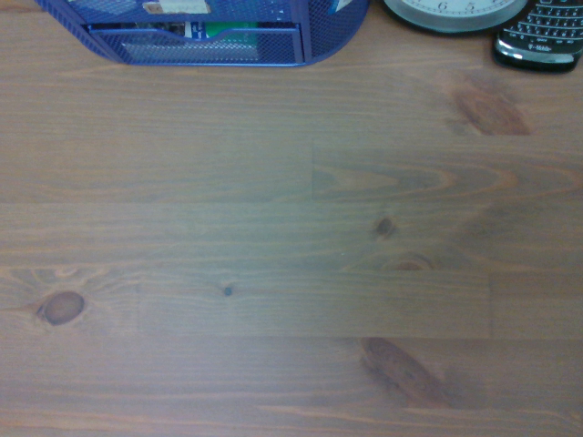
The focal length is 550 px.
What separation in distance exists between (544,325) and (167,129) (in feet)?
0.93

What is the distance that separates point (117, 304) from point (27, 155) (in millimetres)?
122

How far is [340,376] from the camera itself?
36.6 centimetres

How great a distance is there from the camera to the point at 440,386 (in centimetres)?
36.2

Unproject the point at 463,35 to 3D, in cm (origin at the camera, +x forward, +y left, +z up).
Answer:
(37.6, -11.5, 12.1)

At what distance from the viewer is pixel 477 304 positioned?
36.6 centimetres

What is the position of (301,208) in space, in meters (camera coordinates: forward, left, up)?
(0.376, -0.006, 0.003)

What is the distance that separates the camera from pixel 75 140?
387mm

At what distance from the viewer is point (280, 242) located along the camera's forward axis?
375 mm

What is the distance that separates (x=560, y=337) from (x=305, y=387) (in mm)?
169

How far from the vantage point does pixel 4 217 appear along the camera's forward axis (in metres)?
0.39

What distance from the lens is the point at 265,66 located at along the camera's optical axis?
0.38 m

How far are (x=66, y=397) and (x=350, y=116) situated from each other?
0.886 feet

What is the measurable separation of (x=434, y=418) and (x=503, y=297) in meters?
0.09

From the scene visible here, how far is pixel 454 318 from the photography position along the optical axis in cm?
36.6

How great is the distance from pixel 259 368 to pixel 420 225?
14.4 centimetres

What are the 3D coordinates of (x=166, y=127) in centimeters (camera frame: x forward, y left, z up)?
(38.4, 8.8, 5.9)

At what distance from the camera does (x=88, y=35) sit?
0.35 m
